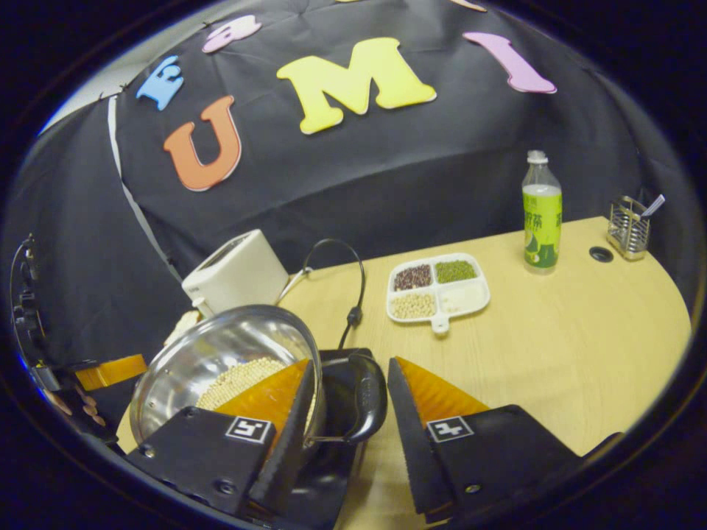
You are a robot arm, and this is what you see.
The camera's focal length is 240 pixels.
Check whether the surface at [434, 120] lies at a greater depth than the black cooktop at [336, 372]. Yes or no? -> yes
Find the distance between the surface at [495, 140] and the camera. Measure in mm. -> roughly 426 mm
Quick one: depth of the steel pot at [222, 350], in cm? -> roughly 24.4 cm
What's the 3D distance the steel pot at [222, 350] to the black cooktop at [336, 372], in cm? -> roughly 14.7 cm
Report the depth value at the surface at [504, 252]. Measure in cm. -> roughly 39.2 cm
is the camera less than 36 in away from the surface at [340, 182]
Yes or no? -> yes
